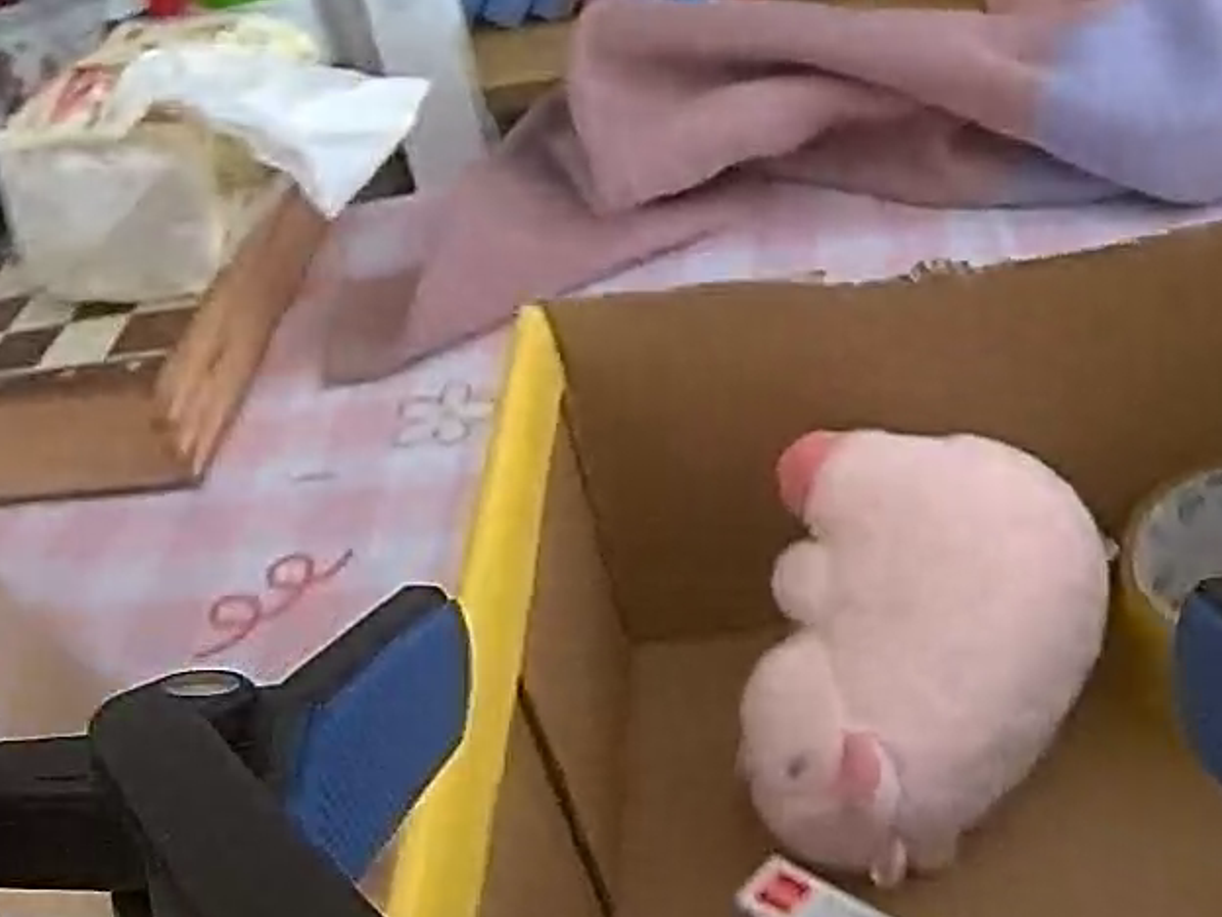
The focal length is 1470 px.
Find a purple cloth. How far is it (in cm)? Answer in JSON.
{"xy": [1119, 81], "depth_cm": 55.0}
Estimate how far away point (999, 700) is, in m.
0.310
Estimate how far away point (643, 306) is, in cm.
35.1
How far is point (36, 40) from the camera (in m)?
0.772
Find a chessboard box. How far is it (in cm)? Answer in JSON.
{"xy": [81, 355], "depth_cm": 49.0}
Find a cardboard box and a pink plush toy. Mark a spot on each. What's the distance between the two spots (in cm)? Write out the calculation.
Cardboard box: pixel (1021, 336), depth: about 35.6 cm
Pink plush toy: pixel (942, 629), depth: about 31.6 cm
Offset across the image: about 6.7 cm
Depth offset = 35.6 - 31.6 = 4.0 cm
Total distance = sqrt(offset across the image^2 + depth offset^2) = sqrt(6.7^2 + 4.0^2) = 7.8 cm
